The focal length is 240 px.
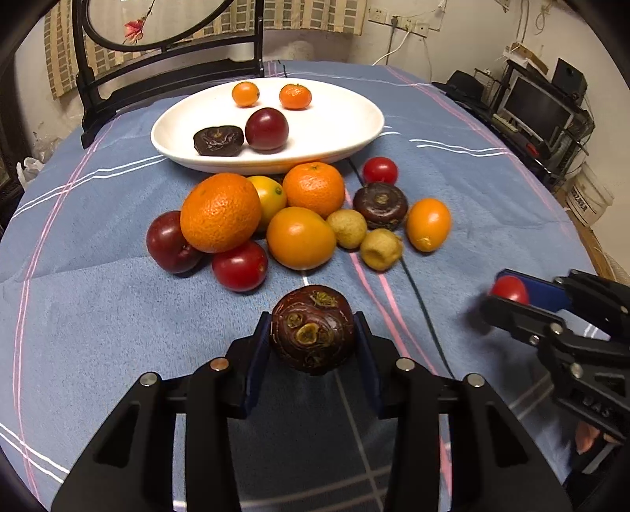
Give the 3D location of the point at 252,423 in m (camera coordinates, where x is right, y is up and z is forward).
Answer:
(-0.029, -0.082, 0.098)

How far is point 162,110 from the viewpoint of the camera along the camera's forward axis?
0.963 ft

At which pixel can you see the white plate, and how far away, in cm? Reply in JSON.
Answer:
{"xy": [354, 118], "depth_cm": 25.7}

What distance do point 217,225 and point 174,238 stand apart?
40 millimetres

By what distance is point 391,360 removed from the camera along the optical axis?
8.3cm

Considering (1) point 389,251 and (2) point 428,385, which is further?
(1) point 389,251

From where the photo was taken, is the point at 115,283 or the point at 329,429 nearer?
the point at 329,429

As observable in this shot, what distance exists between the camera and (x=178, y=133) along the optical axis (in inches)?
8.76

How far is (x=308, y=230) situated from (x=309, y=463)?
0.12 m

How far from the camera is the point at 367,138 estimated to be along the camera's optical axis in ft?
0.60

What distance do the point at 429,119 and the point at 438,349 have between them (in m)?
0.38

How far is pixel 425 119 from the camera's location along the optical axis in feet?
1.08

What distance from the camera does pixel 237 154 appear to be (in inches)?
8.04

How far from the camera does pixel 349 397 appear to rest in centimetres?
10.9

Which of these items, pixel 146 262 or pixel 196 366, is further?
pixel 146 262

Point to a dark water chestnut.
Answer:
(313, 329)

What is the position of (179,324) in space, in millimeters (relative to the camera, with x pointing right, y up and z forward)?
(-77, -38, 124)

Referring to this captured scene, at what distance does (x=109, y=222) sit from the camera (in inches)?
6.32

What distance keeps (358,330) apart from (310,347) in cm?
2.3
